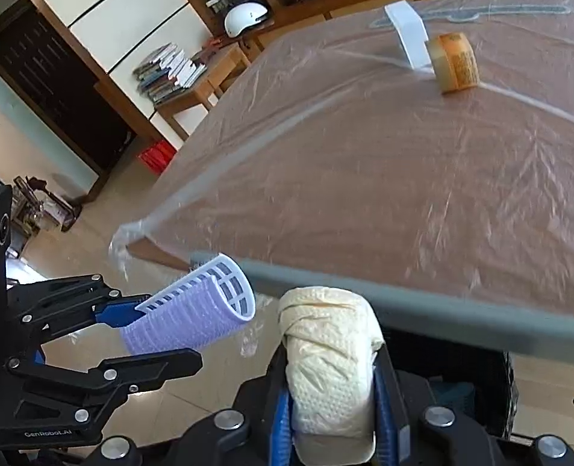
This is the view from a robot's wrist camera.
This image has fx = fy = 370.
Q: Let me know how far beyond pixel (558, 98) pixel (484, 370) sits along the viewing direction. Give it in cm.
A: approximately 4 cm
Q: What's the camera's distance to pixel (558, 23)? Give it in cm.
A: approximately 27 cm
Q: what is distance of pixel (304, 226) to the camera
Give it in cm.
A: approximately 28 cm
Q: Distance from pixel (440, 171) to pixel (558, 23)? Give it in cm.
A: approximately 26 cm
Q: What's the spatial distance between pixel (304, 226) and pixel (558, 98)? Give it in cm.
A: approximately 23 cm
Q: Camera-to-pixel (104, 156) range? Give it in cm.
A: approximately 322 cm
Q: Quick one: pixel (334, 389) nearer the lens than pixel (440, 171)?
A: yes
